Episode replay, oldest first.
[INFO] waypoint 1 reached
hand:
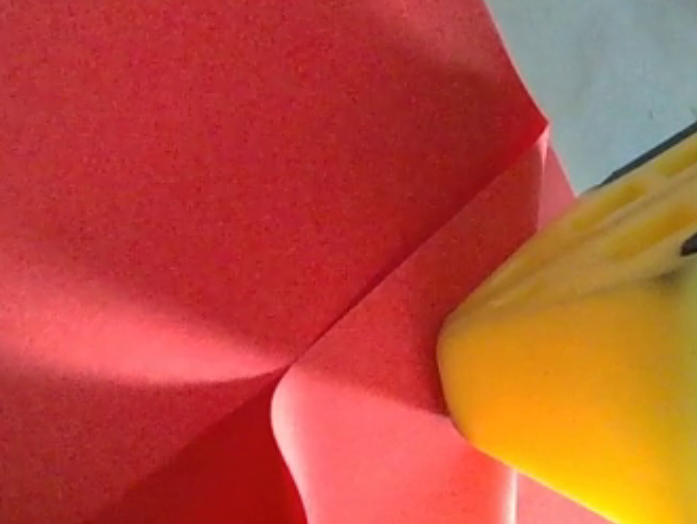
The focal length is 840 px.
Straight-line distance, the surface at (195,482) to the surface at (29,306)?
About 1 inch.

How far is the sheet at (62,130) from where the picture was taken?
It's 3 inches away.

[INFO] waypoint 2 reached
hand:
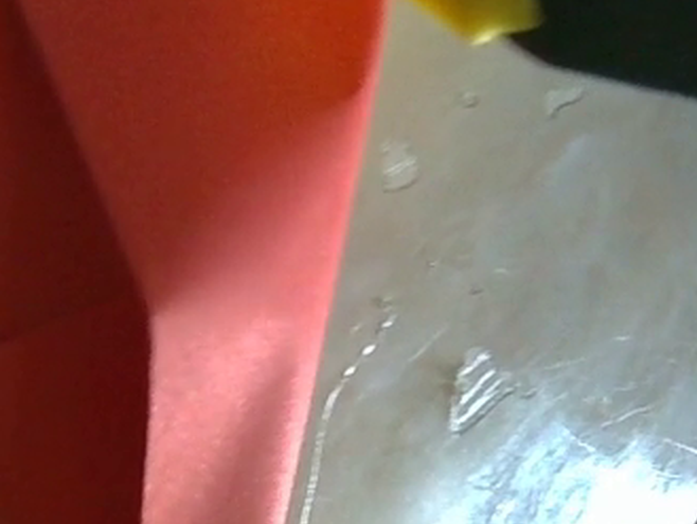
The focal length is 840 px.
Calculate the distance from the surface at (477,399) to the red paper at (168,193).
Looks like 3 inches.

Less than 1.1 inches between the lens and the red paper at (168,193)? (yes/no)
No

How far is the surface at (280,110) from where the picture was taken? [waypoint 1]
Its depth is about 4 inches.

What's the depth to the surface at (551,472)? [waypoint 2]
Depth: 6 inches.

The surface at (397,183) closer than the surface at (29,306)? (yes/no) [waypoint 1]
No

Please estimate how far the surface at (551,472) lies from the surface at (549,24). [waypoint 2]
Roughly 5 inches in a straight line.

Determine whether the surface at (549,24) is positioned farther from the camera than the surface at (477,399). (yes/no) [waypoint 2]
No

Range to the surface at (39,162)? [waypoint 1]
Around 3 inches.

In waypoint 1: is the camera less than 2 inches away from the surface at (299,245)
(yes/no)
No

